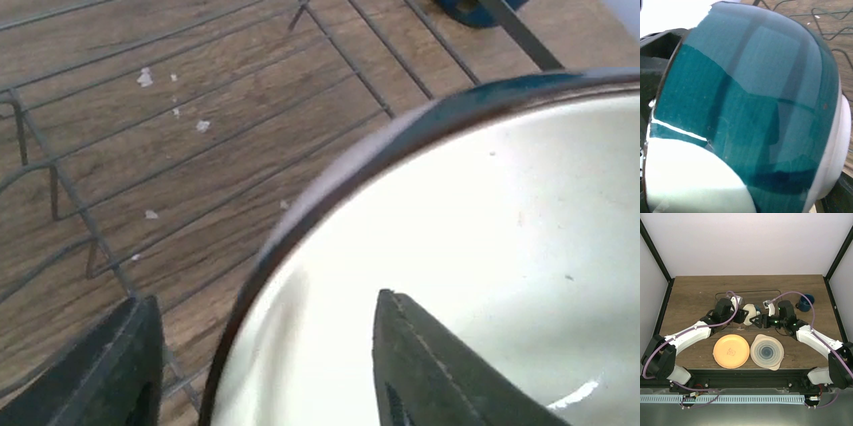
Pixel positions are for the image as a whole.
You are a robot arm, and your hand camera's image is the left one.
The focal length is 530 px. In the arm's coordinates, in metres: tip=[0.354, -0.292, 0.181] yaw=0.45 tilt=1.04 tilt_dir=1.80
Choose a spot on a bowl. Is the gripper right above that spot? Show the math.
Bowl: pixel (500, 238)
Spot straight below the gripper: (137, 411)
Error right in the image ~ 0.051 m
Error up in the image ~ 0.020 m
Image right, in the arm's axes = (cos(yaw), sin(yaw)) = (cos(0.45), sin(0.45)) = (0.900, 0.435)
Image up, in the arm's axes = (-sin(yaw), cos(yaw)) = (-0.435, 0.900)
Move = error right * image right + error up * image up = 0.051 * (0.900, 0.435) + 0.020 * (-0.435, 0.900) = (0.037, 0.040) m
Goal = tip + move = (0.354, -0.292) + (0.037, 0.040) = (0.391, -0.252) m
Distance to move = sqrt(0.037**2 + 0.040**2) = 0.054 m
Lined up (within 0.02 m)? 0.054 >= 0.02, so no
